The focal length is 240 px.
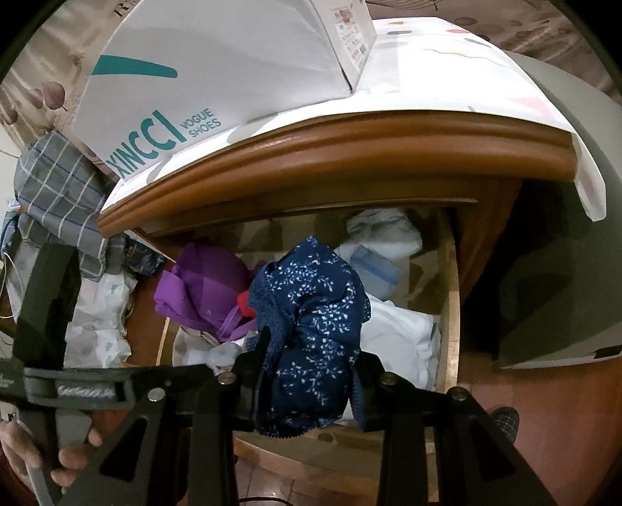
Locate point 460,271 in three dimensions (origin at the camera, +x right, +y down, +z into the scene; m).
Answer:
(0.164, 0.002, 0.219)

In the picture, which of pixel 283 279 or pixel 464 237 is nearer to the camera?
pixel 283 279

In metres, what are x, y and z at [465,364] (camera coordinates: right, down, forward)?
(0.331, 0.200, 0.391)

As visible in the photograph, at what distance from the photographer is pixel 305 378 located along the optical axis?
8.4 centimetres

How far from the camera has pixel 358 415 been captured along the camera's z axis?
2.86 inches

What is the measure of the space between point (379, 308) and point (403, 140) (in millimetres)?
160

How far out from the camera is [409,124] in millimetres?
77

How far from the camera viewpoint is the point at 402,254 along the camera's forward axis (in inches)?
10.13

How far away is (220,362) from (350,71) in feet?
0.840

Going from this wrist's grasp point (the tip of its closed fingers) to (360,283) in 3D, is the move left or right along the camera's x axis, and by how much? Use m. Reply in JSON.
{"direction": "right", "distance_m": 0.024}

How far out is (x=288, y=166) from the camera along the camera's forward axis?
107 millimetres

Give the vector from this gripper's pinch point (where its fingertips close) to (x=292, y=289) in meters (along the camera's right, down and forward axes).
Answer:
(-0.007, -0.027, -0.021)

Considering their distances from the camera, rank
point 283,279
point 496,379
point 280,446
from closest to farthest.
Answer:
point 283,279 → point 280,446 → point 496,379

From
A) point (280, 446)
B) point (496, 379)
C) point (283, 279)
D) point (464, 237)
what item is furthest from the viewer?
point (496, 379)

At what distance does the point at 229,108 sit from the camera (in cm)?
10.9

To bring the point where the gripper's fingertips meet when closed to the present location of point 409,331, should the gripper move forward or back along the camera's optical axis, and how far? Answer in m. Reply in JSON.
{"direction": "forward", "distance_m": 0.078}

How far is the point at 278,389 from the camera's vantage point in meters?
0.082

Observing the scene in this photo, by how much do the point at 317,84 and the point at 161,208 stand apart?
143mm

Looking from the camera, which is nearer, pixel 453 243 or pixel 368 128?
pixel 368 128

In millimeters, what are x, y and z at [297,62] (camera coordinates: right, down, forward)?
(-4, -95, 80)

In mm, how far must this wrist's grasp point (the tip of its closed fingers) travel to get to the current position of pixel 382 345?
106

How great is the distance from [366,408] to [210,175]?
14.0 centimetres

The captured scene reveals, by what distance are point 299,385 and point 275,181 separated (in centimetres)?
9.5

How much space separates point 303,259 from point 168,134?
0.136 meters

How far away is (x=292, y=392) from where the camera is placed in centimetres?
8.1

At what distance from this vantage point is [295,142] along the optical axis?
0.326 feet

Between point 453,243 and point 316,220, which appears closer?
point 453,243
